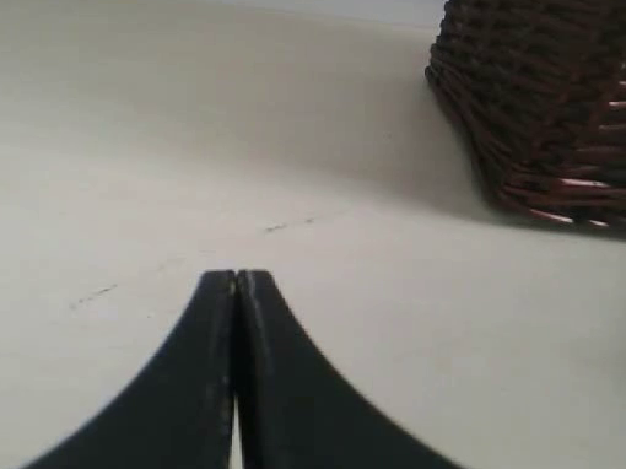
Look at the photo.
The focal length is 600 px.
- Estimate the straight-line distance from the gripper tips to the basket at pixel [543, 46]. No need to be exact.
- approx 34 cm
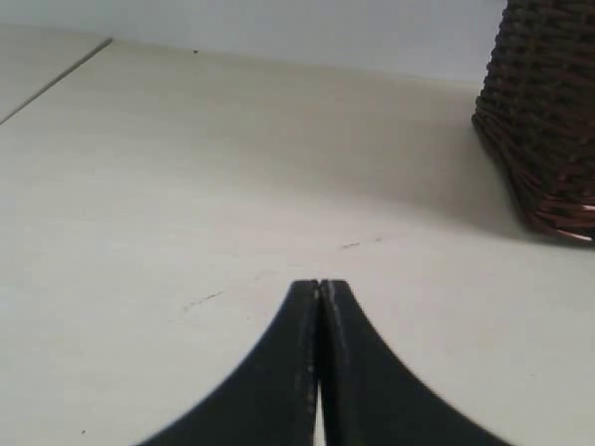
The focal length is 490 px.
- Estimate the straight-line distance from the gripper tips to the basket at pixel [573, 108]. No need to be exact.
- approx 31 cm
